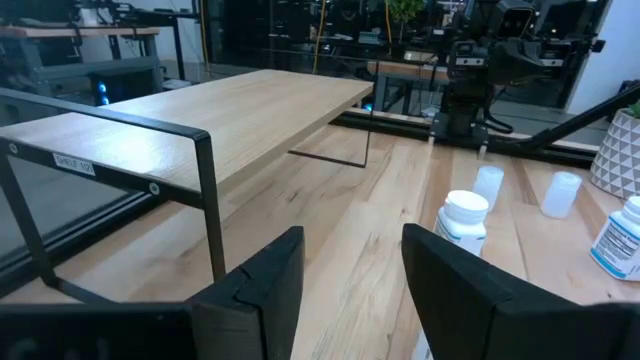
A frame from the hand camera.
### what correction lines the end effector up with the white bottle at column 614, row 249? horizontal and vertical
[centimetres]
31.2cm right, 13.4cm down

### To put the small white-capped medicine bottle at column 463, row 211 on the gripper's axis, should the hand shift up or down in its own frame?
down

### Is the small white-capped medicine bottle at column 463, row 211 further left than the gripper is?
no

